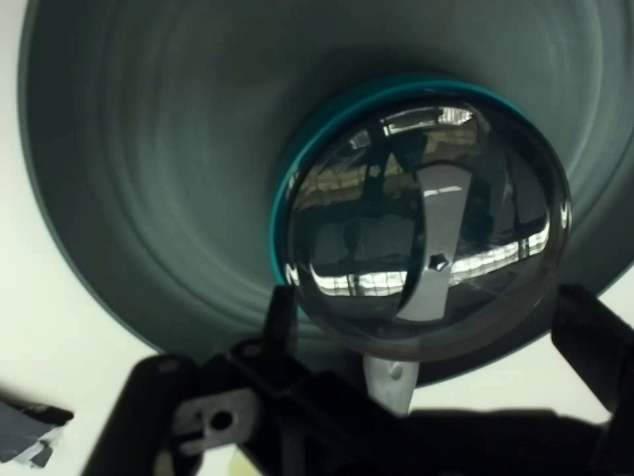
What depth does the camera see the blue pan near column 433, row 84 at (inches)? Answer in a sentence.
The blue pan near column 433, row 84 is at a depth of 6.2 in.

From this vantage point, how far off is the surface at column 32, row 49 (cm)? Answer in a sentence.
The surface at column 32, row 49 appears at a camera distance of 13.1 cm.

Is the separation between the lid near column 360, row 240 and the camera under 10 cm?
no

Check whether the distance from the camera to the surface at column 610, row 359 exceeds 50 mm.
yes

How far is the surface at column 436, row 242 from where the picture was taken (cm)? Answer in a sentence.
From where the picture was taken, the surface at column 436, row 242 is about 16.9 cm away.

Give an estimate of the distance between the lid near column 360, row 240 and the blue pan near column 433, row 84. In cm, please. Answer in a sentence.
The straight-line distance between the lid near column 360, row 240 and the blue pan near column 433, row 84 is 5.7 cm.

